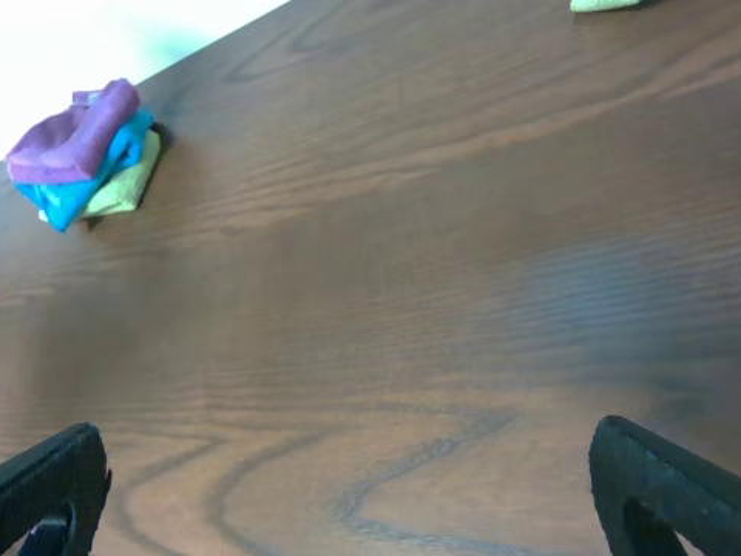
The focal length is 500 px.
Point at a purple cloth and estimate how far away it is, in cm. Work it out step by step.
Position in the image: (56, 156)
Opposite edges: (26, 181), (137, 92)
Size in pixels = √((137 - 26)² + (181 - 92)²) = 142 px
True size ≈ 15.8 cm
Depth = focal length × true size / size in pixels = 500 × 15.8 / 142 = 55.6 cm
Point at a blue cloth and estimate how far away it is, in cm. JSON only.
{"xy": [59, 200], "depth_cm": 54.2}
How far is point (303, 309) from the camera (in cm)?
36.2
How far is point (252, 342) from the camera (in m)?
0.373
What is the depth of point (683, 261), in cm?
24.9
